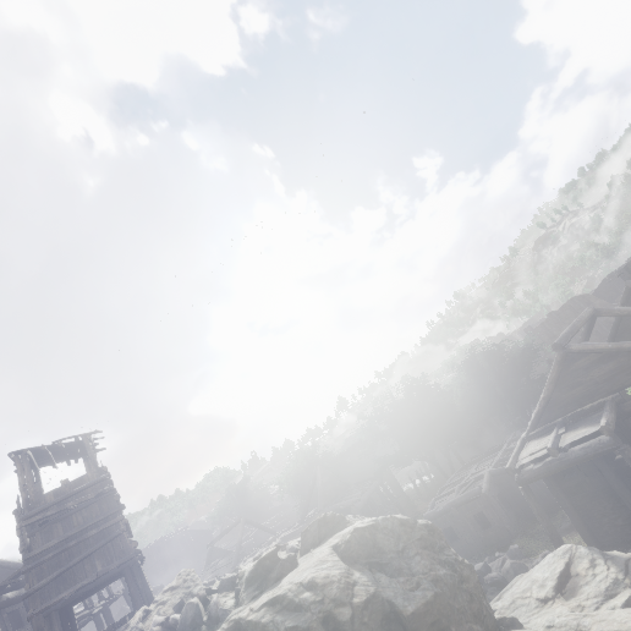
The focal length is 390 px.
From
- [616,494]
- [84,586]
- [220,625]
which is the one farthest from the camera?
[616,494]

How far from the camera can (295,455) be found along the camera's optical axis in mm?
50559

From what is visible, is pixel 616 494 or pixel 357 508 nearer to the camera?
pixel 616 494

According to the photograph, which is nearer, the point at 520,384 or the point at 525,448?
the point at 525,448

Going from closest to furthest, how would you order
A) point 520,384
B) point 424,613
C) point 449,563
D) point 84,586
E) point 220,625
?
point 424,613 → point 220,625 → point 449,563 → point 84,586 → point 520,384

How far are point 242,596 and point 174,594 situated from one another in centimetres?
521

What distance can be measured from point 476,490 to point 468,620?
16.6 m

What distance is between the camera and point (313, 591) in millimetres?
7906

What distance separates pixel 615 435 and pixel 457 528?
43.7ft

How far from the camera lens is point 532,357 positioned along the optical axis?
3649 cm

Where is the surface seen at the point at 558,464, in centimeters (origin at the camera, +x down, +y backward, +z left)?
(594, -1615, -964)

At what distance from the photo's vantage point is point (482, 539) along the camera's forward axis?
78.2 feet

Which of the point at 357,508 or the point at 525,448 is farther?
the point at 357,508

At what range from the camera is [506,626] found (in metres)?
11.7

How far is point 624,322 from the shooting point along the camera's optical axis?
27115 mm

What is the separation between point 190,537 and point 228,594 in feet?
225

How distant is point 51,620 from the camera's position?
46.1 feet

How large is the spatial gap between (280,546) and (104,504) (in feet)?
27.6

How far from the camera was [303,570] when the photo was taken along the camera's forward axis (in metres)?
8.95

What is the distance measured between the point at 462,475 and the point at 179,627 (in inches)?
1015

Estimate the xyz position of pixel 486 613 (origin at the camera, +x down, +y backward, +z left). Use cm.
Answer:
(710, -967, -403)

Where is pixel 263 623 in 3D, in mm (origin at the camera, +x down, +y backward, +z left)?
(6029, -7791, 1039)

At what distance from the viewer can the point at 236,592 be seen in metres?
10.2
